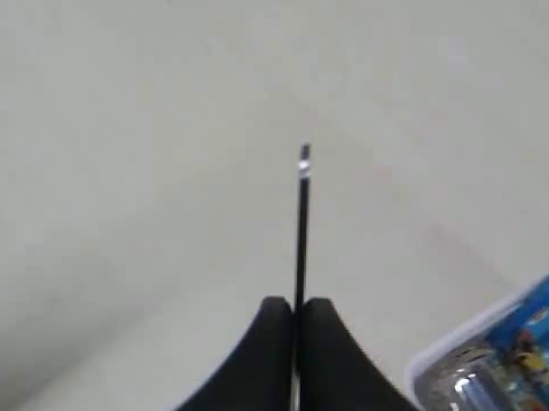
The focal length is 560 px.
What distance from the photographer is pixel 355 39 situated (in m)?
0.535

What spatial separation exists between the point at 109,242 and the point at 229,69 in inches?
7.71

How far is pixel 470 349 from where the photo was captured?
1.159 ft

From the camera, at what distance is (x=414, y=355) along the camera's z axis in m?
0.409

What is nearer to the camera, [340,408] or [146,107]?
[340,408]

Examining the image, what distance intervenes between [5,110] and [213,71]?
201 mm

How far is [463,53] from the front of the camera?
1.694 ft

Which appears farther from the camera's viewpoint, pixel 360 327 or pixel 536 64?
pixel 536 64

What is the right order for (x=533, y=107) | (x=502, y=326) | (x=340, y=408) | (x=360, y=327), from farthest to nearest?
1. (x=533, y=107)
2. (x=360, y=327)
3. (x=502, y=326)
4. (x=340, y=408)

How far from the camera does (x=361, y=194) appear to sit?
46.6 cm

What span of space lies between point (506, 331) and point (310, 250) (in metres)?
0.156

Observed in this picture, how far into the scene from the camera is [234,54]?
21.32 inches

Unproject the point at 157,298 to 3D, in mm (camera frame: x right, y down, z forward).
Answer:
(-92, 73, 447)

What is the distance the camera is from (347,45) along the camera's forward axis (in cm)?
53.4

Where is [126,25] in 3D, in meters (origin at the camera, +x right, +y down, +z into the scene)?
(-0.149, -0.181, 0.571)

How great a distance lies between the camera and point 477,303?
419mm

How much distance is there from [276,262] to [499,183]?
0.191m

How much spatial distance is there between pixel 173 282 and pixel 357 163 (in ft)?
0.595

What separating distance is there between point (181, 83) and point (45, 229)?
18.0 cm

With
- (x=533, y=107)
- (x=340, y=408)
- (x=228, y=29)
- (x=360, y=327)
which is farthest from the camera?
(x=228, y=29)

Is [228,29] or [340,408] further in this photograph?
[228,29]

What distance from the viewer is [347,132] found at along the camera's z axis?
493mm

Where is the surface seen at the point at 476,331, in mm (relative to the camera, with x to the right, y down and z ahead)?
(133, 83, 374)
